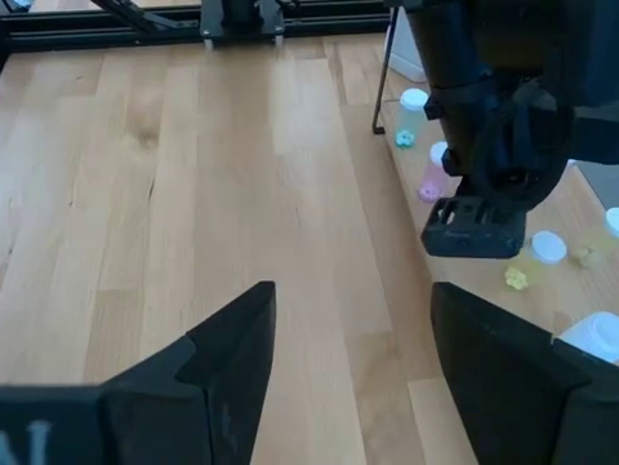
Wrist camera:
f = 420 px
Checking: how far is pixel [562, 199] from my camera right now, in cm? 42.6 cm or so.
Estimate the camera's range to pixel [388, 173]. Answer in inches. About 19.8 in.
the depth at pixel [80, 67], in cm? Somewhere near 60.7 cm.
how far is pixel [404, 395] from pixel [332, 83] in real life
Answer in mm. Approximately 428 mm.
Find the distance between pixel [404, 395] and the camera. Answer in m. It's roughly 0.363 m from the lens.
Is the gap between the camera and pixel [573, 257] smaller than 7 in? no
